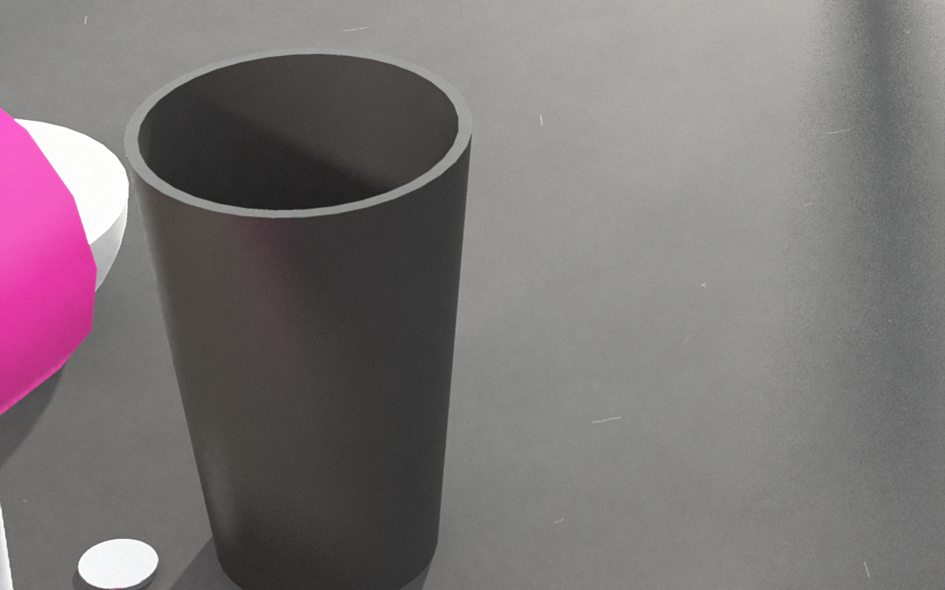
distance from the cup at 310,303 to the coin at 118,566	105 mm
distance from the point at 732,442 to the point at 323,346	142 mm
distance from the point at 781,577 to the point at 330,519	108 mm
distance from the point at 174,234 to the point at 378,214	45 mm
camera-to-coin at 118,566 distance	665 mm
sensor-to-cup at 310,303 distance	596 mm
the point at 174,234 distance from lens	597 mm
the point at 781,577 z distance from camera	657 mm
